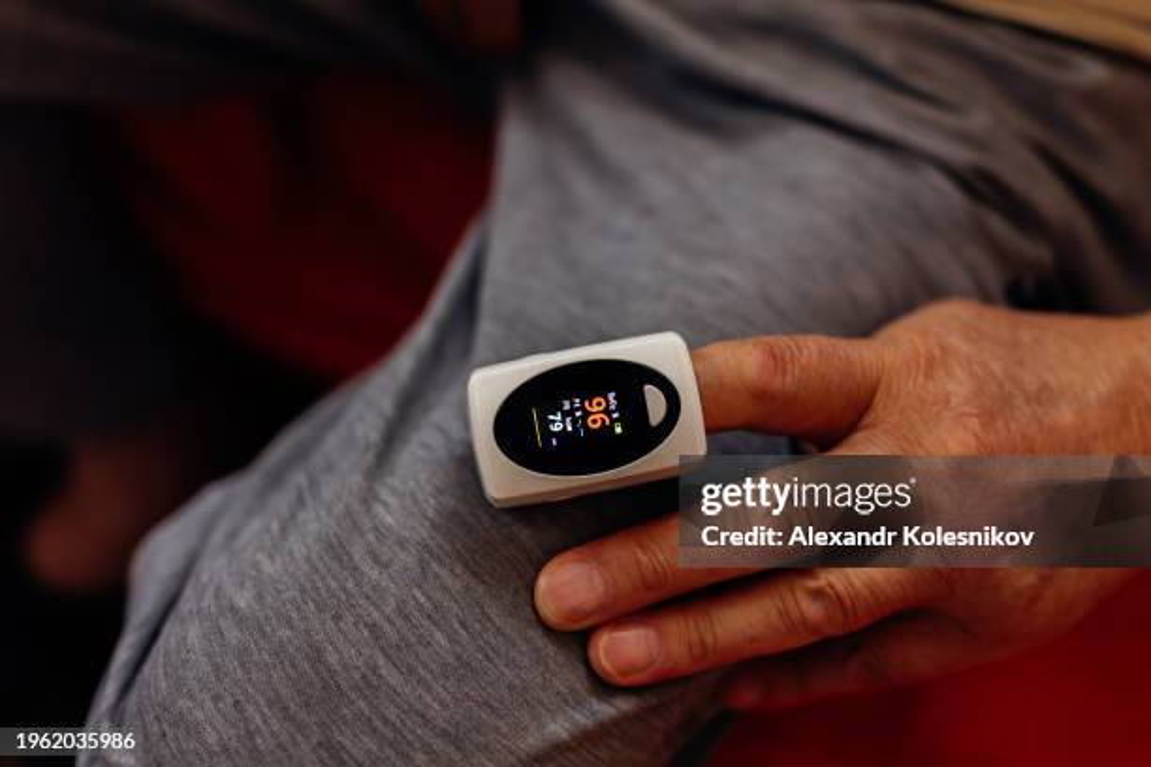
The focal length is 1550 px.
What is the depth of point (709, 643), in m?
0.397
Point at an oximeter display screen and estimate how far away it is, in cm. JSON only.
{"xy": [587, 418], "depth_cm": 38.6}
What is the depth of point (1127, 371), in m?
0.436
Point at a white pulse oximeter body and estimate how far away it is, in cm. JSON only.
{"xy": [585, 420], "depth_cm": 38.6}
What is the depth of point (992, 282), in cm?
46.8
